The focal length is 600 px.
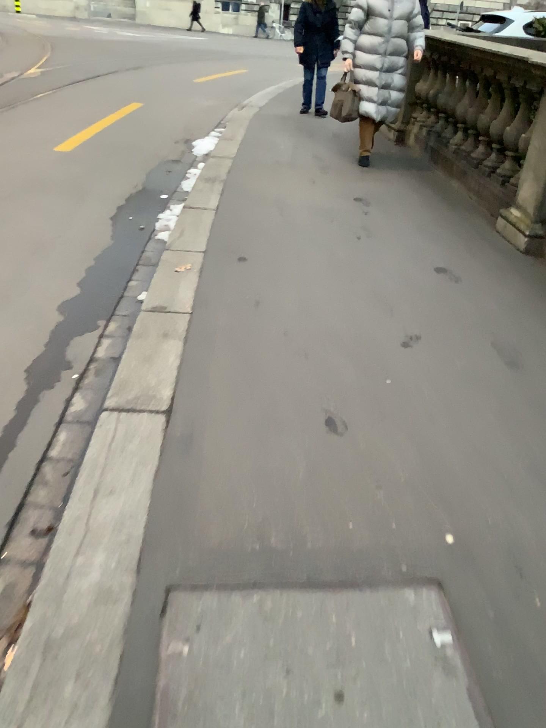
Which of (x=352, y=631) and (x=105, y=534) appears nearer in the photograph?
(x=352, y=631)

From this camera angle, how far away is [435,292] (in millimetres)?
3221

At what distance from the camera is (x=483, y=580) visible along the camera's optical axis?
1620 millimetres

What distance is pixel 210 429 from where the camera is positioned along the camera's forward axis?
2105 millimetres

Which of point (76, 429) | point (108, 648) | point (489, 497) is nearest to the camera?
point (108, 648)

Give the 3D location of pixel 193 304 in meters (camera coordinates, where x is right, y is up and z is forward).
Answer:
(-0.39, 0.26, 2.95)

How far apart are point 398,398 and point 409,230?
6.72ft

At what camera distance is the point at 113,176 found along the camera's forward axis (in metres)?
4.97

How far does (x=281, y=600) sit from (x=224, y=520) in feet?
0.99

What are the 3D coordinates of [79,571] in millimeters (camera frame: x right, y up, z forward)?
(-505, -566, 1577)

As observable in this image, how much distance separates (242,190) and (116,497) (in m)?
3.31

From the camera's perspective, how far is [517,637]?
4.85 feet

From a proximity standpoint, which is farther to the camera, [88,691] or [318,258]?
[318,258]

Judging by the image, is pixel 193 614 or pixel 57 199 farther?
pixel 57 199

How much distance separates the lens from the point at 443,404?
232 cm

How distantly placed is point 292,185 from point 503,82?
1.68 metres

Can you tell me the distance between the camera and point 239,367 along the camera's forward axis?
2459 mm

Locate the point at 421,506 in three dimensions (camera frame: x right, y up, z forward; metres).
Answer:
(0.46, -0.46, 1.84)

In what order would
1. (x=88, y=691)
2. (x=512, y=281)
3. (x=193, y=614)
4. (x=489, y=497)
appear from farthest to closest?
(x=512, y=281), (x=489, y=497), (x=193, y=614), (x=88, y=691)

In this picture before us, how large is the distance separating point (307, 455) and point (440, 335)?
112 cm

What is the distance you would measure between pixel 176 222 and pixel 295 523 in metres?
2.76

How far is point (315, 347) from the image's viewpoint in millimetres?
2635

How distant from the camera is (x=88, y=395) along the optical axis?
2389 millimetres
